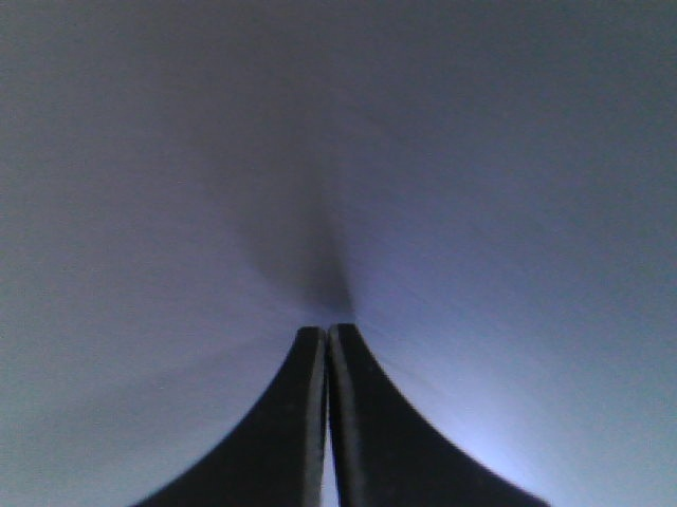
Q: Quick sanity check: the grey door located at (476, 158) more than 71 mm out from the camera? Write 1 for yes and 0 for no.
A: 1
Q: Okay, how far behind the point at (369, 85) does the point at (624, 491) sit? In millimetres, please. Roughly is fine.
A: ~34 mm.
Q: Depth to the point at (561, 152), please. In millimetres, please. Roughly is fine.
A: ~104 mm.
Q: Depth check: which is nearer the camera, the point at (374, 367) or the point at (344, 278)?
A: The point at (374, 367).
